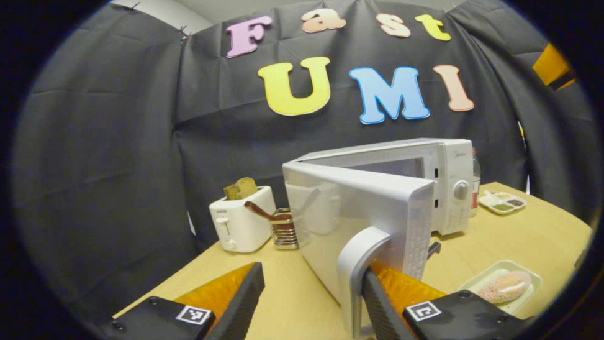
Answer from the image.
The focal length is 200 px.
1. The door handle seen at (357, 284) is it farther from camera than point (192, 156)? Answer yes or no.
no
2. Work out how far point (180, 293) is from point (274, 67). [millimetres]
Looks like 1101 mm.
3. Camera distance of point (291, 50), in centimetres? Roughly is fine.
That's 89 cm.
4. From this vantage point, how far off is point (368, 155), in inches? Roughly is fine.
It's about 17 in away.
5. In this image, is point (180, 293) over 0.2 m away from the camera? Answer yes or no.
yes
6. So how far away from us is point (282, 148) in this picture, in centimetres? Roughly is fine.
Roughly 90 cm from the viewpoint.
